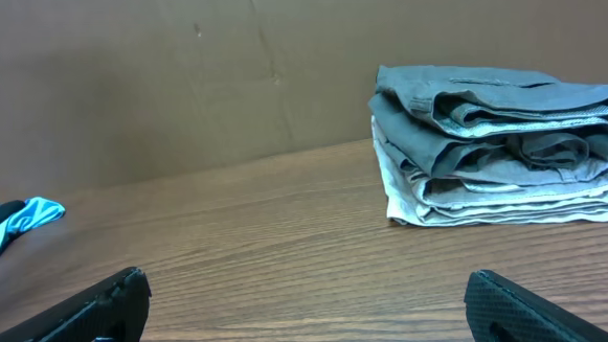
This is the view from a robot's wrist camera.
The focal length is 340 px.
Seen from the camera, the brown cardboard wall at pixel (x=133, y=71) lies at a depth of 59.1 cm.
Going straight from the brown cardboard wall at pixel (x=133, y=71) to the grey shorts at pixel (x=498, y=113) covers 56.9 cm.
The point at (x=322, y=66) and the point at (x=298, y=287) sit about 37.7 cm from each other.
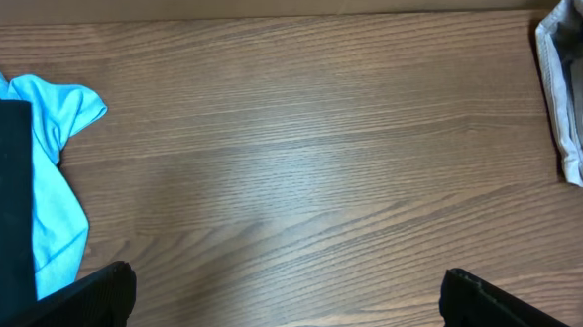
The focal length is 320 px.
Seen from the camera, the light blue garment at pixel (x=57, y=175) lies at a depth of 32.8 cm.
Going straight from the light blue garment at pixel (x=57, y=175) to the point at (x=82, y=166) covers 3.0 cm.
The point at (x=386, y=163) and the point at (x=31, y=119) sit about 39.7 cm from each other.
